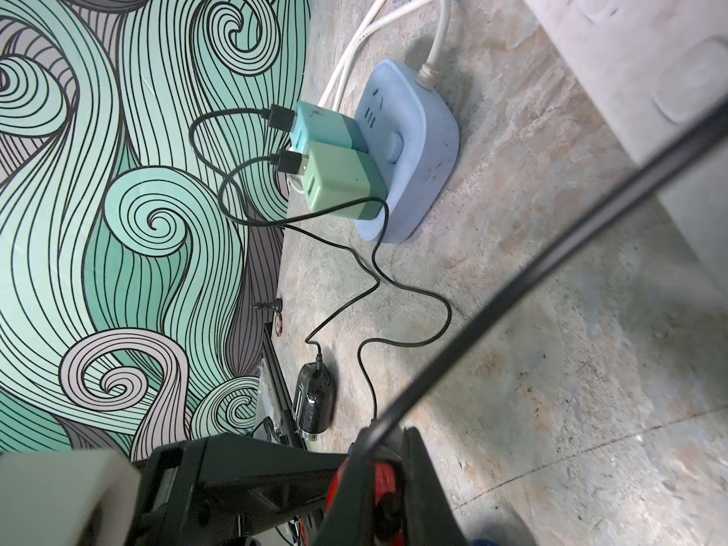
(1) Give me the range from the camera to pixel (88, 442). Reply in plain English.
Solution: From where the picture was taken, pixel (88, 442) is about 23.3 in away.
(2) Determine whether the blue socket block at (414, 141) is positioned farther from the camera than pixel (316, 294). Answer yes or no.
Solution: no
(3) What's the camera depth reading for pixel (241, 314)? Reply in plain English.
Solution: The camera depth at pixel (241, 314) is 24.0 in.
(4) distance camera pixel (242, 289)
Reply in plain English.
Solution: Pixel (242, 289) is at a depth of 23.3 in.
